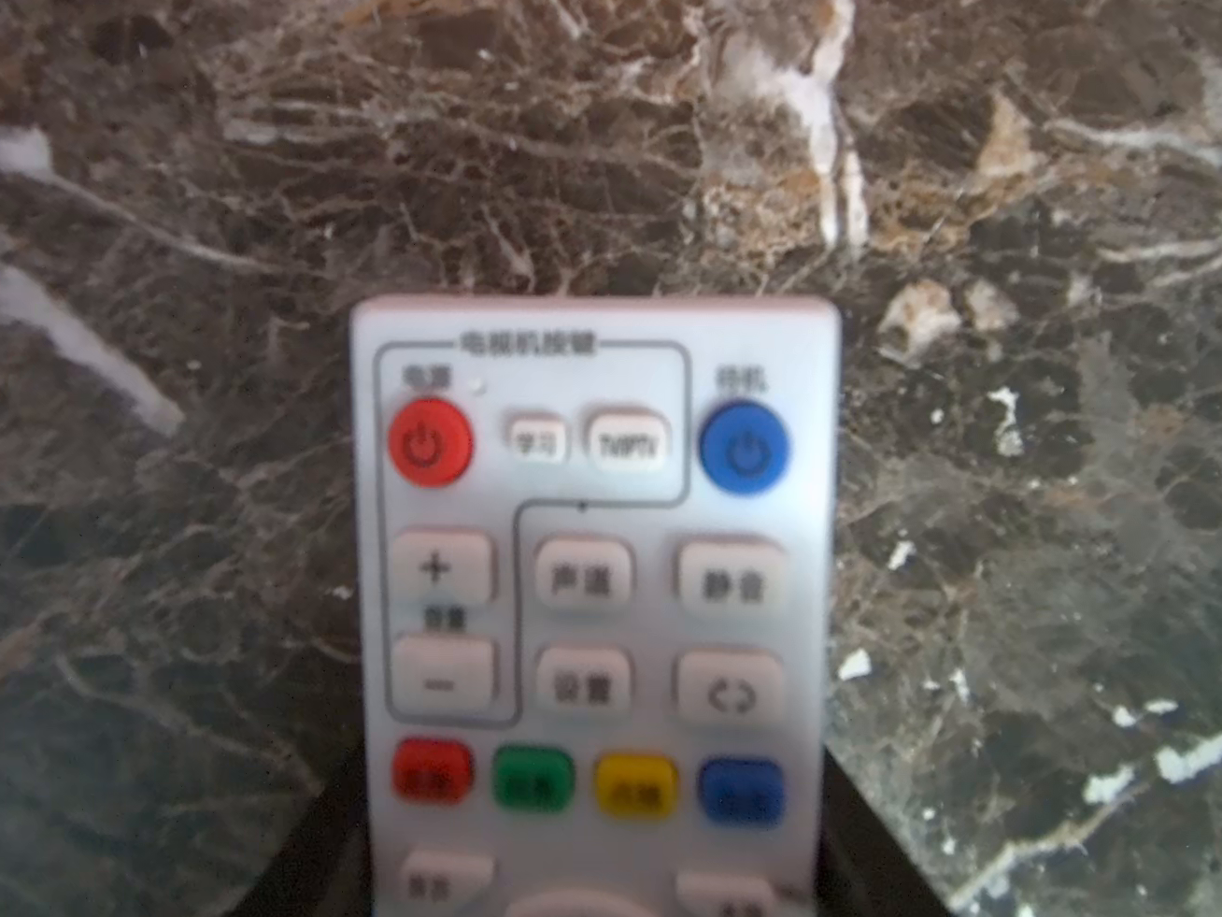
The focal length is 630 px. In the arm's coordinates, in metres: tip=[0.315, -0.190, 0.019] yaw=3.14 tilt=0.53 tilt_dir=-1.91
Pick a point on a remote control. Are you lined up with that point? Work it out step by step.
Remote control: at (594, 602)
Spot straight below the gripper: (579, 730)
Error right in the picture ≈ -0.005 m (measured parallel to the ground, though from here the point appears right of the landing spot)
Error up in the picture ≈ 0.028 m
Picture right, in the arm's axes = (cos(yaw), sin(yaw)) = (cos(3.14), sin(3.14)) = (-1.000, 0.002)
Picture up, in the arm's axes = (-sin(yaw), cos(yaw)) = (-0.002, -1.000)
Move = error right * picture right + error up * picture up = -0.005 * (-1.000, 0.002) + 0.028 * (-0.002, -1.000) = (0.005, -0.028) m
Goal = tip + move = (0.315, -0.190) + (0.005, -0.028) = (0.320, -0.218) m
Distance to move = sqrt(0.005^2 + (-0.028)^2) = 0.028 m
Lined up (within 0.02 m)? 0.028 >= 0.02, so no
